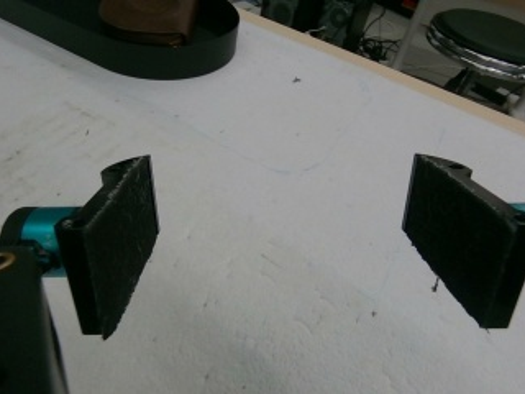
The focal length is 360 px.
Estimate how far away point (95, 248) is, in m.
0.072
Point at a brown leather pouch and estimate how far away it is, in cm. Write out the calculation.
Position in the image: (155, 22)
Opposite edges: (107, 22), (194, 22)
Apparent size = 194 − 107 = 87 px
True size ≈ 8.1 cm
Distance = focal length × true size / apparent size = 360 × 8.1 / 87 = 33.5 cm
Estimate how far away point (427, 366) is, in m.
0.170
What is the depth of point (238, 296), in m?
0.182
